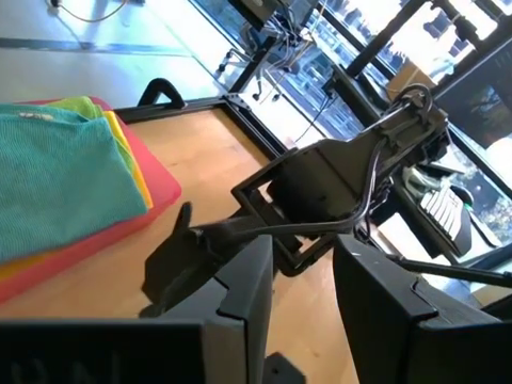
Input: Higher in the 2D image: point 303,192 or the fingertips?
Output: Point 303,192 is higher in the 2D image.
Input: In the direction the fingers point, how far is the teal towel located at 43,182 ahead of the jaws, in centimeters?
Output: About 21.8 cm along the axis.
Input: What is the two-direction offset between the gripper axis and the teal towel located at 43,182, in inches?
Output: It's 9.1 in left and 1.8 in down in the gripper's frame.
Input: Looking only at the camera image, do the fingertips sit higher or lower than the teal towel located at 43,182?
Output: The fingertips are lower in the camera image.
